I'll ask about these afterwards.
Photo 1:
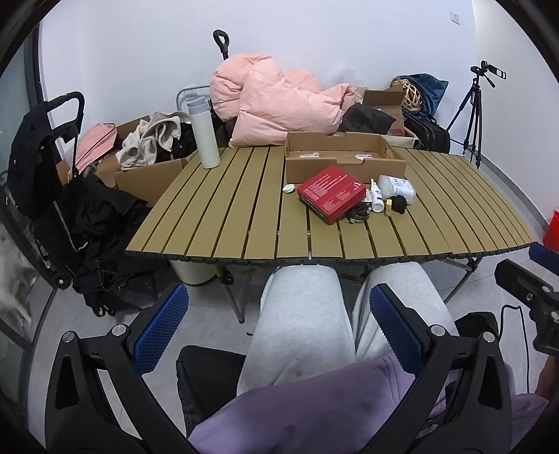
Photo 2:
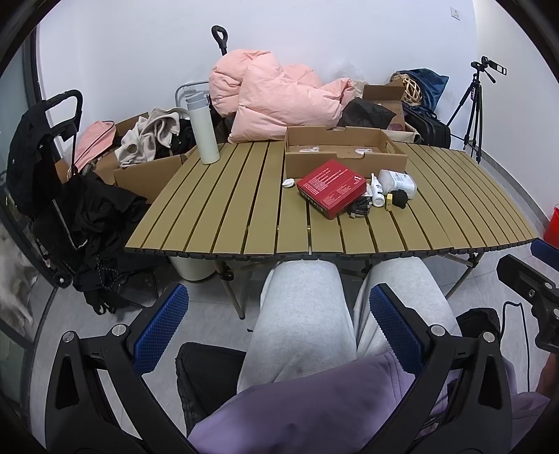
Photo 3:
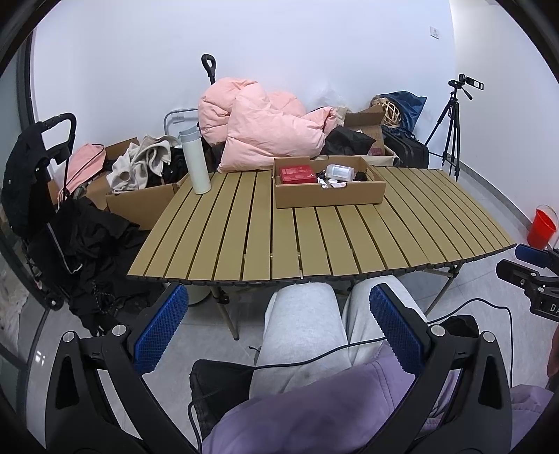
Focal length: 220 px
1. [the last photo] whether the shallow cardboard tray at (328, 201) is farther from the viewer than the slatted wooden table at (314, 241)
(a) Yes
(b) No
(a) Yes
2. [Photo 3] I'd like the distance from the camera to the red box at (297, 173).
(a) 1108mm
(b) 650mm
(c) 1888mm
(b) 650mm
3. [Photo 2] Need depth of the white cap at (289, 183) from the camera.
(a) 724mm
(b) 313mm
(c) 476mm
(c) 476mm
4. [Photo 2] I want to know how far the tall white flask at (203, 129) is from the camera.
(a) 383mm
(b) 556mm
(b) 556mm
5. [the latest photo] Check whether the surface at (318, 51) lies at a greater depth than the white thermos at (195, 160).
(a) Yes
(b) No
(a) Yes
